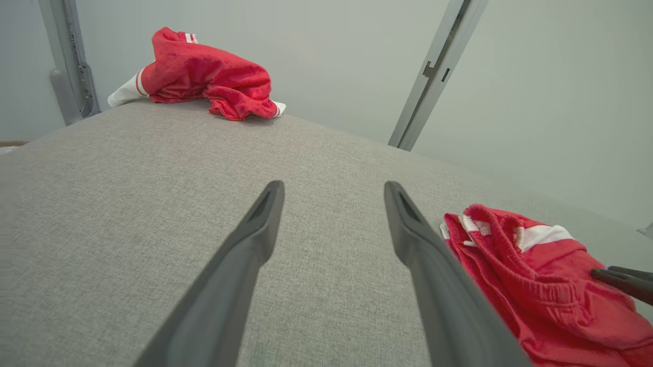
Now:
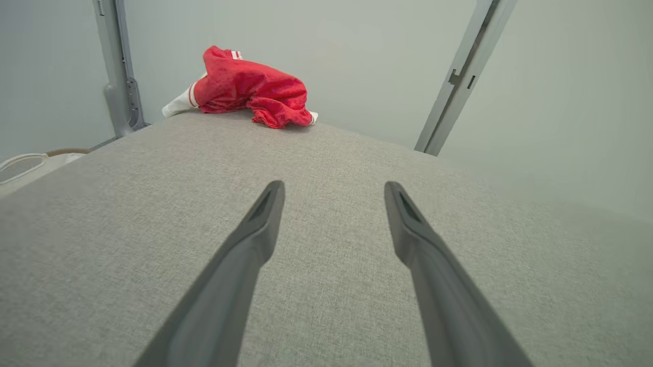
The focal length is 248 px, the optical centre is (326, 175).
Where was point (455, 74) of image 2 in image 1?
[430, 67]
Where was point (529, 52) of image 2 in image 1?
[503, 46]
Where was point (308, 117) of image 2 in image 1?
[272, 109]
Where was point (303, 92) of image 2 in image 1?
[266, 80]
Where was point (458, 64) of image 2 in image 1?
[433, 57]
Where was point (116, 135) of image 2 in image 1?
[67, 126]
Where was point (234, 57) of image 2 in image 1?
[188, 40]
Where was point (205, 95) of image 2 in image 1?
[154, 82]
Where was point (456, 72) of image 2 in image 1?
[430, 64]
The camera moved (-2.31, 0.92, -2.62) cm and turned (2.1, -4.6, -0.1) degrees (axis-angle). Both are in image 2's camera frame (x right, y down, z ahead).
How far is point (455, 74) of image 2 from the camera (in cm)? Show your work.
In image 1: (430, 67)
Lens distortion: small
Without the rotation = (430, 67) rotated by (-2.1, 4.6, 0.1) degrees = (453, 74)
Parallax in x = 453 - 455 = -2 px, too small to triangulate
Estimated depth: about 66.0 cm
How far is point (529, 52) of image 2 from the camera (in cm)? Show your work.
In image 1: (503, 46)
Lens distortion: too large to triangulate
Estimated depth: about 60.0 cm
